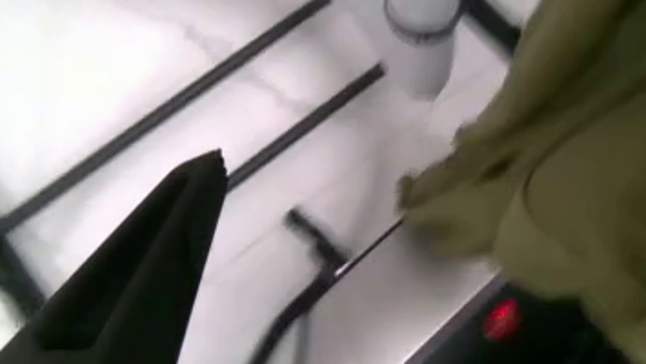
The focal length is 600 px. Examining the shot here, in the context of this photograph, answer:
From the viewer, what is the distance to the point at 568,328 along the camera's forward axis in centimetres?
47.6

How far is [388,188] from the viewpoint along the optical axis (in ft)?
2.602

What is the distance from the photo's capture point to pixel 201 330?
76.5cm

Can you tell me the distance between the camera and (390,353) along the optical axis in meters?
0.487

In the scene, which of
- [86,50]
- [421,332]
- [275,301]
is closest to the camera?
[421,332]

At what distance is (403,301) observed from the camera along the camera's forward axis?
0.501 metres

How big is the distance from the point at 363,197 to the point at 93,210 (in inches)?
13.99

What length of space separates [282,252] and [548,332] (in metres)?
0.387

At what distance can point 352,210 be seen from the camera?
78.8cm

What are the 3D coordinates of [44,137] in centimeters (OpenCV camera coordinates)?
(-37.7, -6.1, 86.6)

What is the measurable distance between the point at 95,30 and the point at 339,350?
65.0 cm

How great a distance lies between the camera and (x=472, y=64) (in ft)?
2.726

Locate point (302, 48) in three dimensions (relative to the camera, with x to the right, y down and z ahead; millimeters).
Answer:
(-26, -192, 865)

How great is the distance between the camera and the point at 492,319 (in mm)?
483

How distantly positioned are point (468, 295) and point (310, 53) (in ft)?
1.585

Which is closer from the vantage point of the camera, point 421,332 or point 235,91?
point 421,332

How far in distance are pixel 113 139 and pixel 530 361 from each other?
2.051 ft

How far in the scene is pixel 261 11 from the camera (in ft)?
2.923

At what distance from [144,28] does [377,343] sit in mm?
624

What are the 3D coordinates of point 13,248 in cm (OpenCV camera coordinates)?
(-39.5, 8.6, 82.0)

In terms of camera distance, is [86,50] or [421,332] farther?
[86,50]

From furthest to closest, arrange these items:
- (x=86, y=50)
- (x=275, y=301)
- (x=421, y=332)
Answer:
(x=86, y=50) → (x=275, y=301) → (x=421, y=332)

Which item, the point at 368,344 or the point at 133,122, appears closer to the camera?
the point at 368,344
